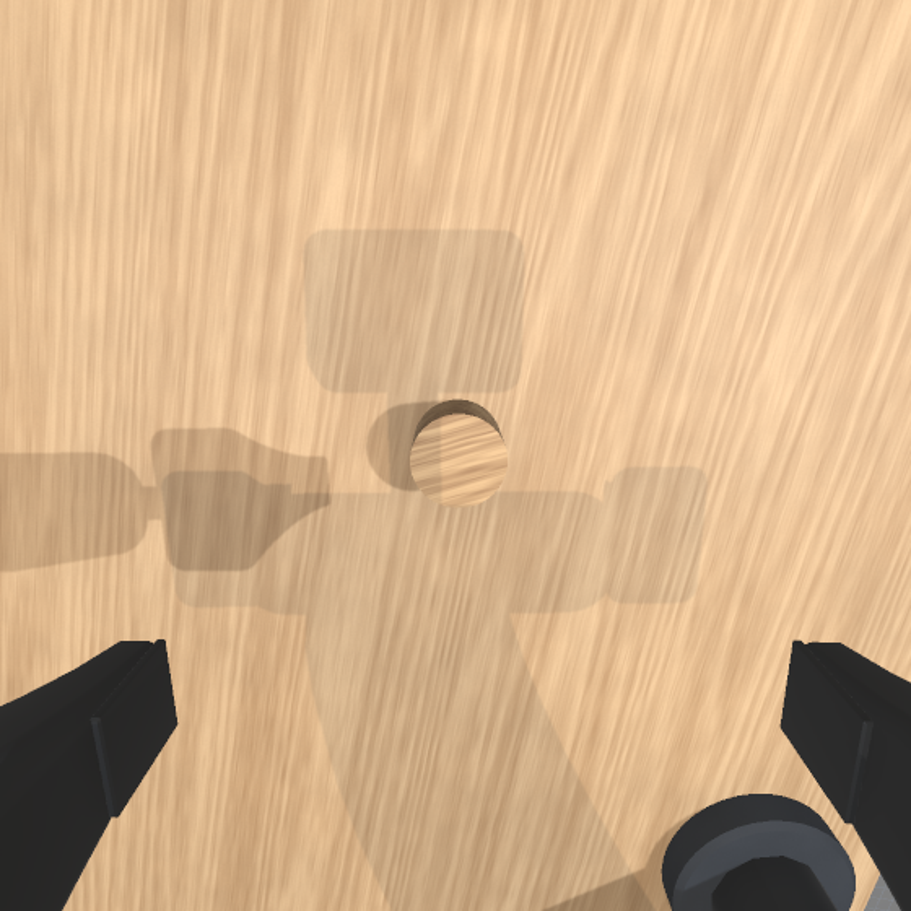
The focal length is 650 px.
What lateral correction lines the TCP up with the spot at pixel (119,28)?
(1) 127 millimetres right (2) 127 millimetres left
2

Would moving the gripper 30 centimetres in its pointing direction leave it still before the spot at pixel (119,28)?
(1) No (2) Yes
1

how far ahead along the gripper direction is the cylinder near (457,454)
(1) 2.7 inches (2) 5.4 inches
2

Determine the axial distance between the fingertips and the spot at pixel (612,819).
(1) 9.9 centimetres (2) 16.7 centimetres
2

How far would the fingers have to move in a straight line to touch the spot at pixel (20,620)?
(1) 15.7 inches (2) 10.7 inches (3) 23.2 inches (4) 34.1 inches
2

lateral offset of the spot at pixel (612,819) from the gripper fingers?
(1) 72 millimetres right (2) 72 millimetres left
1

